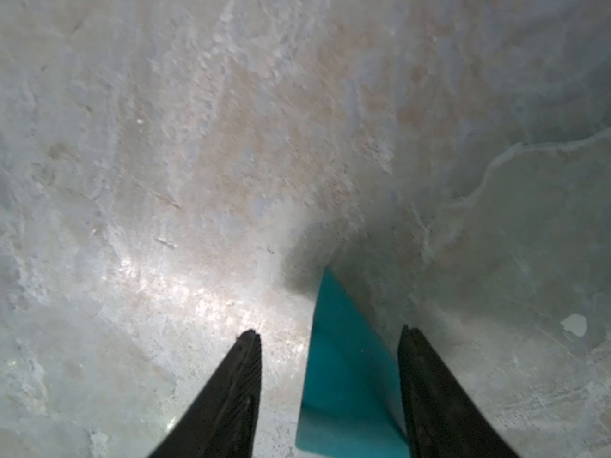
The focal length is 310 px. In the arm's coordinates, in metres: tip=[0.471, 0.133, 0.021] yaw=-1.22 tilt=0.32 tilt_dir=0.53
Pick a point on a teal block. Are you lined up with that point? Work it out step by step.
Teal block: pixel (351, 423)
Going straight down, the gripper lands at: (325, 372)
Offset right in the picture ≈ 0.008 m
Offset up in the picture ≈ -0.006 m
Picture right, in the arm's axes = (cos(yaw), sin(yaw)) = (cos(-1.22), sin(-1.22)) = (0.344, -0.939)
Picture up, in the arm's axes = (-sin(yaw), cos(yaw)) = (0.939, 0.344)
Move = offset right · picture right + offset up · picture up = 0.008 · (0.344, -0.939) + (-0.006) · (0.939, 0.344) = (-0.003, -0.010) m
Goal = tip + move = (0.471, 0.133) + (-0.003, -0.010) = (0.468, 0.123) m
Distance to move = √((-0.003)² + (-0.010)²) = 0.010 m
Lined up (within 0.02 m)? 0.010 < 0.02, so yes
